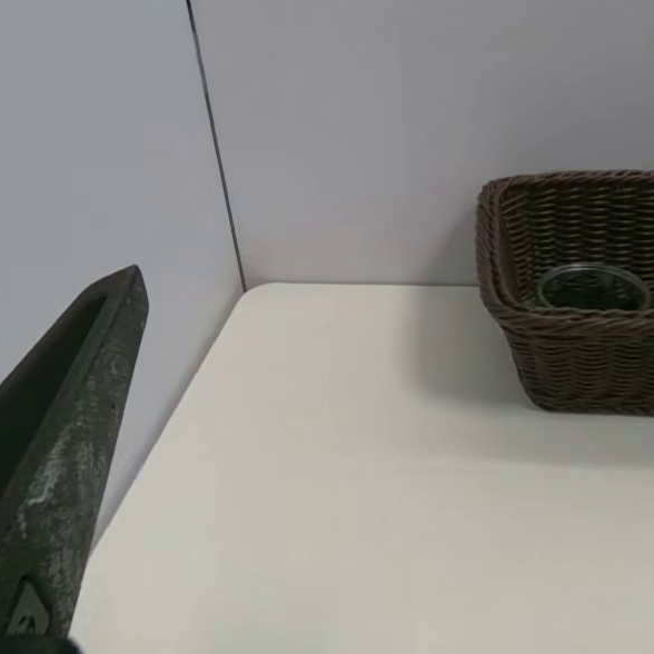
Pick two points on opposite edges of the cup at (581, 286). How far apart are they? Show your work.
Physical size ≈ 7.6 cm
Edges: (536, 286), (646, 286)
Size in the image = 646 - 536 = 110 px
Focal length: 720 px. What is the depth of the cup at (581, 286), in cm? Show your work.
Distance = focal length × physical size / size in the image = 720 × 7.6 / 110 = 49.7 cm
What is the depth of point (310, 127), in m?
0.58
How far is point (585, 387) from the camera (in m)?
0.46
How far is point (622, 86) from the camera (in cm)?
52.1
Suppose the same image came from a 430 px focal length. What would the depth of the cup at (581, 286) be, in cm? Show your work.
Distance = focal length × physical size / size in the image = 430 × 7.6 / 110 = 29.7 cm
